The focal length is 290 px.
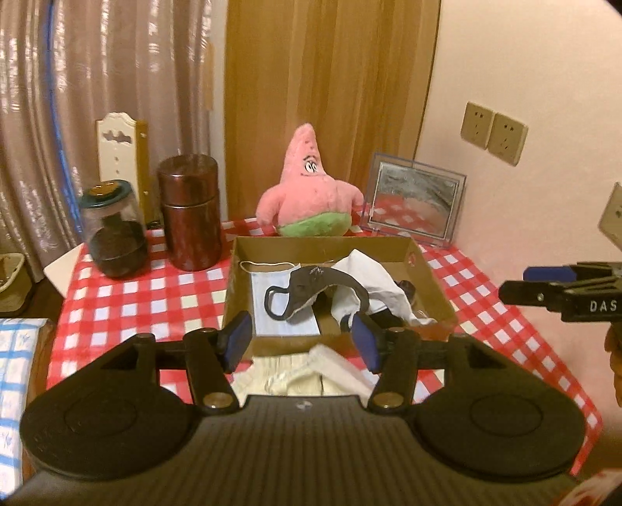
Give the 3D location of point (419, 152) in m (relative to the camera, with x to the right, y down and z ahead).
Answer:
(0.317, -0.257, 0.720)

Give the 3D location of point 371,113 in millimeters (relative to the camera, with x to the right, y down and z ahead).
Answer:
(158, -312, 616)

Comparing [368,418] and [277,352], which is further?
[277,352]

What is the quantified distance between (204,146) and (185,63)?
43.3cm

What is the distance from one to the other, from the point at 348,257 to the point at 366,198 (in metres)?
0.185

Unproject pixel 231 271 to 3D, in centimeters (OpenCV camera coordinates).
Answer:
(-10.8, 3.8, 42.8)

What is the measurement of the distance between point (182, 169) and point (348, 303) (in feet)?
1.086

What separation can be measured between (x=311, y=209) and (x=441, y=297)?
274 millimetres

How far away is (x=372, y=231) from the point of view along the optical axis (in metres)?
0.651

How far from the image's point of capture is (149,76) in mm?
1014

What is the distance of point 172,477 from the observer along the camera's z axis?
0.115 ft

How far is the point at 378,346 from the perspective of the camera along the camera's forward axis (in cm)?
9.8

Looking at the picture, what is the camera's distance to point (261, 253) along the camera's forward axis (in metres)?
0.524

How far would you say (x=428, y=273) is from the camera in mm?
464

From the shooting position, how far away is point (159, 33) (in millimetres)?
902

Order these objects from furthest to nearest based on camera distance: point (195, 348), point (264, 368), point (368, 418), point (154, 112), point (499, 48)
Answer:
1. point (154, 112)
2. point (499, 48)
3. point (264, 368)
4. point (195, 348)
5. point (368, 418)

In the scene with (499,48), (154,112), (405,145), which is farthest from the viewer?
(154,112)

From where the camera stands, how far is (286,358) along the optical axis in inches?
13.91

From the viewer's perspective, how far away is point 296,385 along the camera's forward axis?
1.029ft

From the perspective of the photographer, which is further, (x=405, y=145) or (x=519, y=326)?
(x=405, y=145)

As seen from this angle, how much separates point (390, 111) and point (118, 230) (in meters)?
0.644

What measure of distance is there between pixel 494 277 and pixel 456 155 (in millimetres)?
298

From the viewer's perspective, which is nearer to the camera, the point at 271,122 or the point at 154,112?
the point at 271,122
